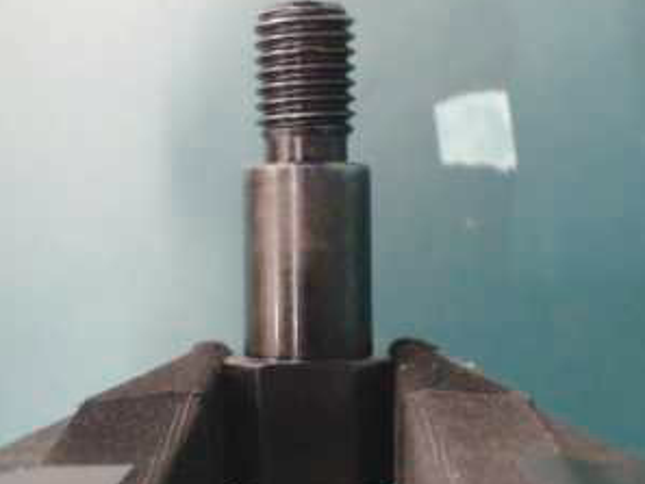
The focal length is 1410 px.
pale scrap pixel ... (476, 129)
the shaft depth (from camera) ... 15 cm
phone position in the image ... Can't see any phone
